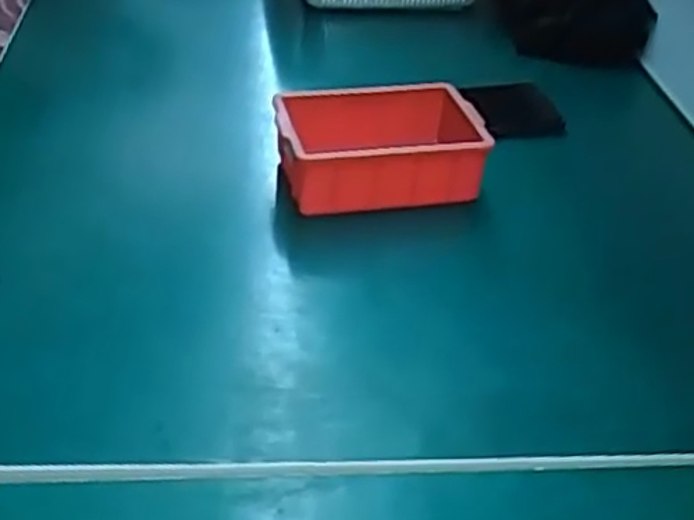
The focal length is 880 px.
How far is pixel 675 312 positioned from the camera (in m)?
0.564

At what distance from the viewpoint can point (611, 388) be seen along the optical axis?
505 millimetres

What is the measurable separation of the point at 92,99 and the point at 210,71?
133mm

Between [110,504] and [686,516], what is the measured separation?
0.930 feet

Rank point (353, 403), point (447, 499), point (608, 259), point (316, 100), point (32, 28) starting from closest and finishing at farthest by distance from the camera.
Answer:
point (447, 499) < point (353, 403) < point (608, 259) < point (316, 100) < point (32, 28)

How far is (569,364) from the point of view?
1.692 feet

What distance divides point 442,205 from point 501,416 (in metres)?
0.219

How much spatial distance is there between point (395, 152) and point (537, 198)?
0.406 ft

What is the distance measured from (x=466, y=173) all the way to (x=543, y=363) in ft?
0.600

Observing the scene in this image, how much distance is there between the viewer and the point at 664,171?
2.355 ft

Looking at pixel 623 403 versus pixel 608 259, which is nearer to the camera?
pixel 623 403

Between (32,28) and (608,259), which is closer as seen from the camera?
(608,259)

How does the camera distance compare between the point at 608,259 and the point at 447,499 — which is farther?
the point at 608,259

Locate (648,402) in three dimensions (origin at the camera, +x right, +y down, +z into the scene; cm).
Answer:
(17.0, 8.0, 50.0)

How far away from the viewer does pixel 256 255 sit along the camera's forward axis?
0.603 m

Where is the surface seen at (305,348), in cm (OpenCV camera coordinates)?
(-2.5, 5.3, 52.8)

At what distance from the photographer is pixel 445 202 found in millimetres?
666

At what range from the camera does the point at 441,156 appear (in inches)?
24.93

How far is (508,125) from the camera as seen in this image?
0.770 meters

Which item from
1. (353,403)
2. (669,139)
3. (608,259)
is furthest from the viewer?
(669,139)

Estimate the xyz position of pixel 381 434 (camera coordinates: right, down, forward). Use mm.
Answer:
(19, 94, 475)

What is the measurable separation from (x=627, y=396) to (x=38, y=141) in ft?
1.516

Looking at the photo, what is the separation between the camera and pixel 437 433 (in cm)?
47.9
